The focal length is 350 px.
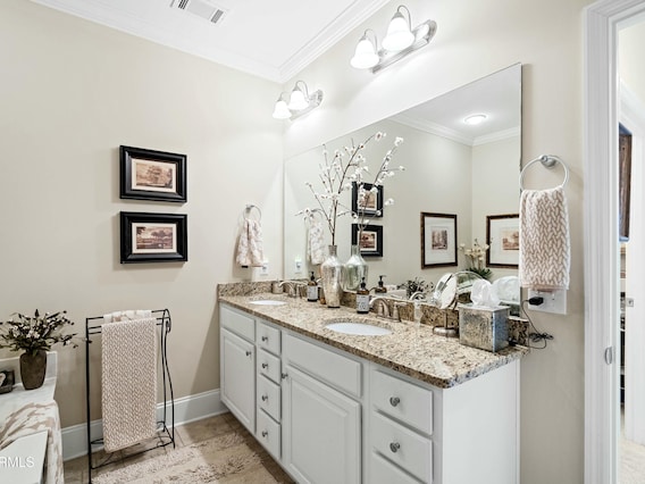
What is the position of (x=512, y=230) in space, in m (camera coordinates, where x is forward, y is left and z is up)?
(1.59, -0.85, 0.05)

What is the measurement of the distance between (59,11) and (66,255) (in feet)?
5.00

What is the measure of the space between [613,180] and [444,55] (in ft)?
3.25

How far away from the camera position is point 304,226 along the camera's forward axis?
114 inches

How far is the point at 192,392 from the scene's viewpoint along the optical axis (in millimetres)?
2626

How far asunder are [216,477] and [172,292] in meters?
1.23

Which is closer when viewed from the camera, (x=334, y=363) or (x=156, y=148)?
(x=334, y=363)

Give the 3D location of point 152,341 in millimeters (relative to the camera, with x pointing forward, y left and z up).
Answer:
(2222, 1106, -646)

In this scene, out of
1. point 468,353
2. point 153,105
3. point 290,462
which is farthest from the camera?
point 153,105

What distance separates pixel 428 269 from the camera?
1.92 meters

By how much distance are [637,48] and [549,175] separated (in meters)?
1.19

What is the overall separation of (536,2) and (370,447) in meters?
1.92

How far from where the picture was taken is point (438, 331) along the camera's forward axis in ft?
5.40

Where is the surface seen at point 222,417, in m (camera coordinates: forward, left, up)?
(2.67, 0.78, -1.36)

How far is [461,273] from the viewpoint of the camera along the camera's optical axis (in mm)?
1777

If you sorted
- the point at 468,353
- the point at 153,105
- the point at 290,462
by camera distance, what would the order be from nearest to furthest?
the point at 468,353 → the point at 290,462 → the point at 153,105

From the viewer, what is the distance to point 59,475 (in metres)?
1.50

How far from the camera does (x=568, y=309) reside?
138cm

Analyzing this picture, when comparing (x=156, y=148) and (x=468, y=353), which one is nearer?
(x=468, y=353)

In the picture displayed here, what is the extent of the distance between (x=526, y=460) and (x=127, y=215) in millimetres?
2560

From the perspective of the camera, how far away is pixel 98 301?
2242 millimetres

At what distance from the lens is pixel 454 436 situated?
1.16 m

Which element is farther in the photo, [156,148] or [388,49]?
[156,148]
